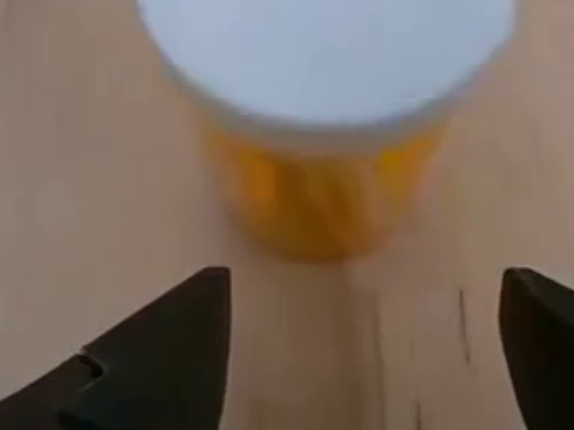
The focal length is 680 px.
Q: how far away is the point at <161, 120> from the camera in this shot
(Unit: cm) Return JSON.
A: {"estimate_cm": 14.4}
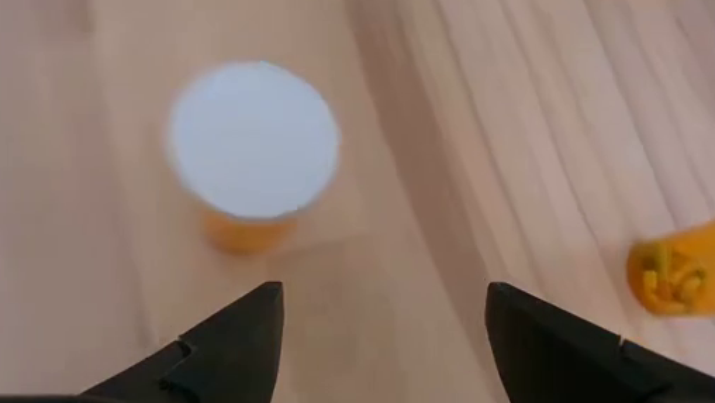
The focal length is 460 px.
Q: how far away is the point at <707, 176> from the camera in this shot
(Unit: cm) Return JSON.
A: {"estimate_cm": 25.3}
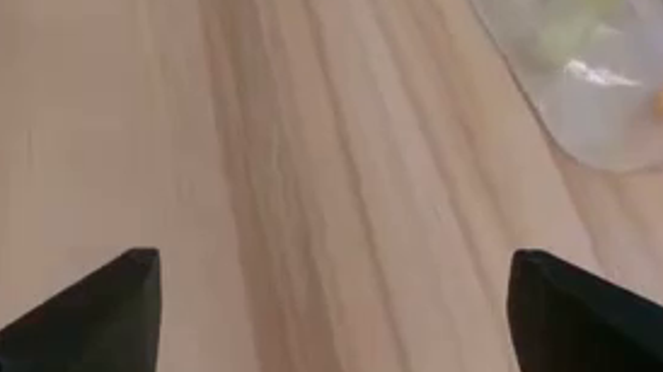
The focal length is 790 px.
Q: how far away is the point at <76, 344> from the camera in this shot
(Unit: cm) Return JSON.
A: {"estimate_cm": 7.4}
